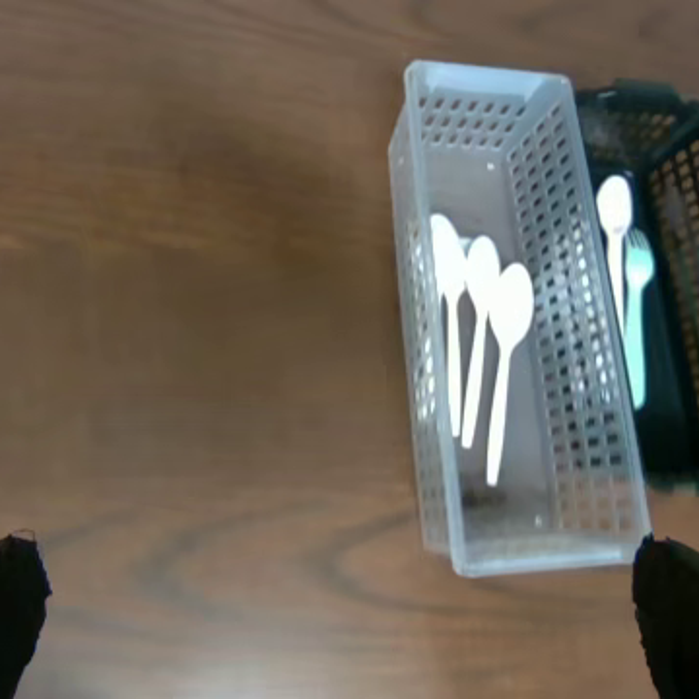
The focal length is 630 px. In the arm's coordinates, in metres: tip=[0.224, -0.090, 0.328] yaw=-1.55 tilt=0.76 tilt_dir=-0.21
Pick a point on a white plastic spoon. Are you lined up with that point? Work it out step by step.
White plastic spoon: at (511, 309)
Where the gripper would land if it went straight down: (218, 540)
Offset right in the picture ≈ 0.212 m
Offset up in the picture ≈ 0.171 m
Picture right, in the arm's axes = (cos(yaw), sin(yaw)) = (cos(-1.55), sin(-1.55)) = (0.021, -1.000)
Picture up, in the arm's axes = (-sin(yaw), cos(yaw)) = (1.000, 0.021)
Move = offset right × picture right + offset up × picture up = 0.212 × (0.021, -1.000) + 0.171 × (1.000, 0.021) = (0.175, -0.208) m
New position = tip + move = (0.224, -0.090) + (0.175, -0.208) = (0.399, -0.298) m
Distance to move = √(0.175² + (-0.208)²) = 0.272 m
Lined up (within 0.02 m)? 0.272 ≥ 0.02, so no
